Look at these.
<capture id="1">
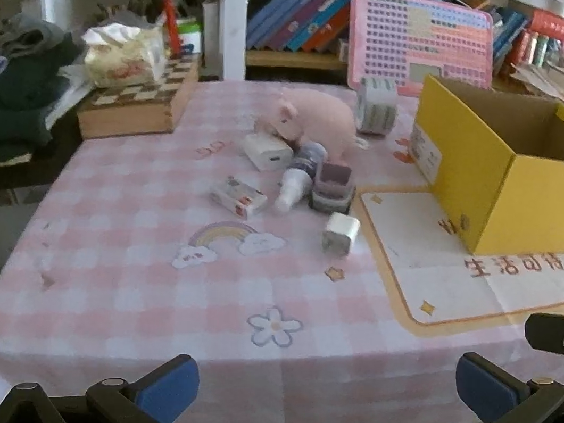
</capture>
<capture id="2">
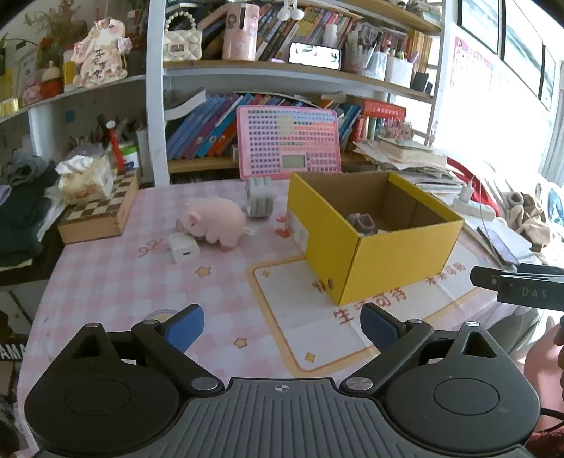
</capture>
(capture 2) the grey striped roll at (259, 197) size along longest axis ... 8.0 cm.
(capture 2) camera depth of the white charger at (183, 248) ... 40.3 cm.
